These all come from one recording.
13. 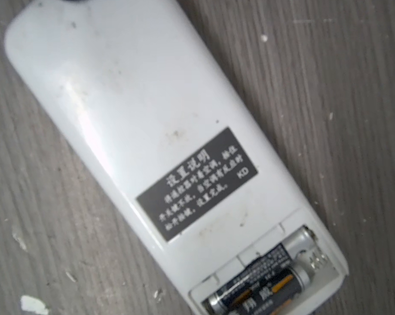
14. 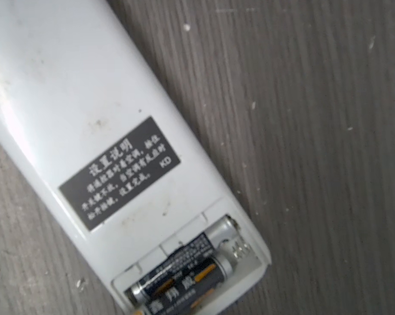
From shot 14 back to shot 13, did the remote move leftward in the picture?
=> no
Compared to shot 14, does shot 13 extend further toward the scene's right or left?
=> left
